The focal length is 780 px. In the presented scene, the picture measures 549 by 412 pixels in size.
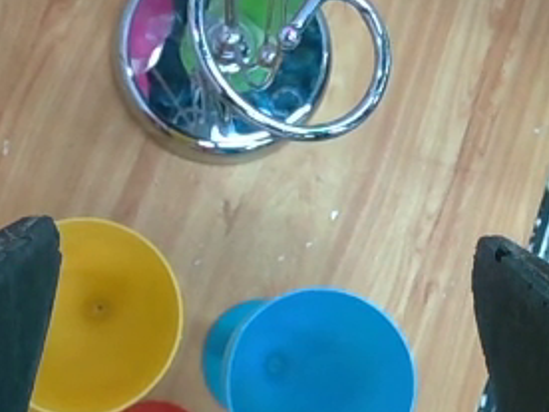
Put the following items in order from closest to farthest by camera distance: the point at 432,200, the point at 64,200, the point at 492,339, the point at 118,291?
the point at 492,339
the point at 118,291
the point at 64,200
the point at 432,200

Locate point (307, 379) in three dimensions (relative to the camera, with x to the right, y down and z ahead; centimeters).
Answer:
(1.8, 9.7, 44.9)

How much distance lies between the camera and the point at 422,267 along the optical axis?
1.759 feet

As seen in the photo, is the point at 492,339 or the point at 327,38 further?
the point at 327,38

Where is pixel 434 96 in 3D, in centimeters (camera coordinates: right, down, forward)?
(11.4, -7.8, 55.2)

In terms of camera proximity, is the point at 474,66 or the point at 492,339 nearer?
the point at 492,339

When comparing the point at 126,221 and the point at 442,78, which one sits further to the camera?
the point at 442,78

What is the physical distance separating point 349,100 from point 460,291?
15.1cm

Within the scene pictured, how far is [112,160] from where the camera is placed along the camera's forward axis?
0.50m

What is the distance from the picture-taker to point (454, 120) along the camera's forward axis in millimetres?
552

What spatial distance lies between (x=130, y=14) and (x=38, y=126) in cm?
9.4

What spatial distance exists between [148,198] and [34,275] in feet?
1.22

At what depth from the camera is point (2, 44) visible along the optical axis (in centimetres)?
49.9

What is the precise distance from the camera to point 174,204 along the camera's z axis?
0.51m

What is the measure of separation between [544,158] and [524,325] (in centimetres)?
47.3

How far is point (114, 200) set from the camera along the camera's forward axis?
50.2cm

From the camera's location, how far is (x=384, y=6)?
1.810 ft

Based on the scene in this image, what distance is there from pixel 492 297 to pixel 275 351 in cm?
32.6

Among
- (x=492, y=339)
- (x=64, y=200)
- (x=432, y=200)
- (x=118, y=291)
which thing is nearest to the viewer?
(x=492, y=339)

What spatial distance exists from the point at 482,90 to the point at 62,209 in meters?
0.30

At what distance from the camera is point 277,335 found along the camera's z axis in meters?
0.44

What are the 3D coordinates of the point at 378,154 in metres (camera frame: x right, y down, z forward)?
(0.072, -0.036, 0.539)

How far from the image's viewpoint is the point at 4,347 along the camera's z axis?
122 millimetres
